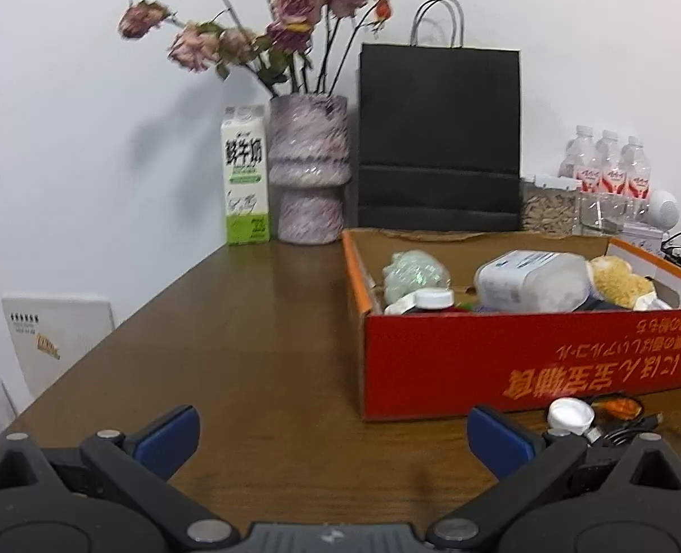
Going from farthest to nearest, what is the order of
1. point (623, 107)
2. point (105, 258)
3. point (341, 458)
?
point (105, 258) → point (623, 107) → point (341, 458)

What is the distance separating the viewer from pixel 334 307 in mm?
429

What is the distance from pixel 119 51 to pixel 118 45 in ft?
0.046

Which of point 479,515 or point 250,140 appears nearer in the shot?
point 479,515

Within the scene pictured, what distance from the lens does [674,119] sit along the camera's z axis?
63.7 cm

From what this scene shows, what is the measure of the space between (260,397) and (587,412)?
214 millimetres

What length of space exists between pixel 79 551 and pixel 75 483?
0.143 feet

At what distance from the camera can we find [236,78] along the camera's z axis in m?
0.720

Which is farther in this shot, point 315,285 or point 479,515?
point 315,285

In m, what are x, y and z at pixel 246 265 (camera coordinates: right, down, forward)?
(-0.131, -0.017, 0.581)

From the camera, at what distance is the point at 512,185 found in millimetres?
618

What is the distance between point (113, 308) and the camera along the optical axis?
0.894m

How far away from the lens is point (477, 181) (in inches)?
24.64

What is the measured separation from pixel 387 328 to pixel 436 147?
478 millimetres

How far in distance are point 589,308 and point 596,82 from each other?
59.8cm

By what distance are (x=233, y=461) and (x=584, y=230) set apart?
0.644 m

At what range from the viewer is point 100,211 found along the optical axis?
82.5 cm

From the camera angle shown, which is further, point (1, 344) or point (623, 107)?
point (1, 344)

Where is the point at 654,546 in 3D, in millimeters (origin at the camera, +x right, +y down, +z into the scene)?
(50, 41, 41)

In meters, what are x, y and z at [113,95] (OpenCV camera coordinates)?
(-0.479, -0.395, 0.745)

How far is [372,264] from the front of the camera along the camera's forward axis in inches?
17.69

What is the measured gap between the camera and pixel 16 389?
1.028 m

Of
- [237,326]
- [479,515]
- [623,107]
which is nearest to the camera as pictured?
[479,515]
